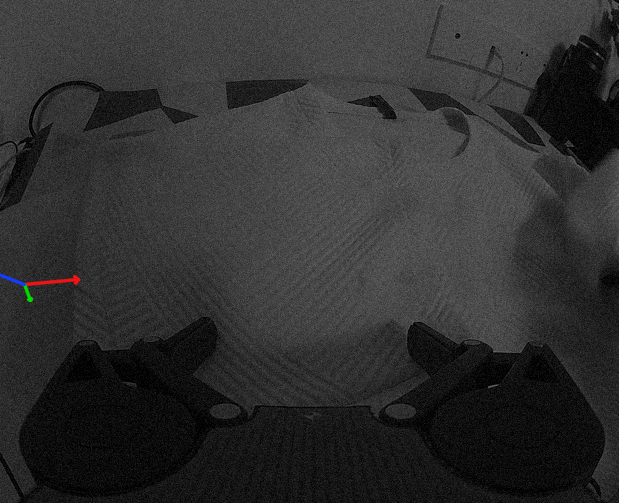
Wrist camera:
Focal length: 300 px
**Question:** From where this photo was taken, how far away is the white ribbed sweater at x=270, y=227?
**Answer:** 189 millimeters

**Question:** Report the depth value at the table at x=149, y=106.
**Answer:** 294 millimeters

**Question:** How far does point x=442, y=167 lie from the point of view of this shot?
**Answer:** 248 millimeters

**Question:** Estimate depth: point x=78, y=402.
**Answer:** 51 millimeters

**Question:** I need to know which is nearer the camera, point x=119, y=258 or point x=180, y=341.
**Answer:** point x=180, y=341

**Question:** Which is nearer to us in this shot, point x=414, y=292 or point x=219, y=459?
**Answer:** point x=219, y=459

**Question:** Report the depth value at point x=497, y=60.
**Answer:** 360 millimeters

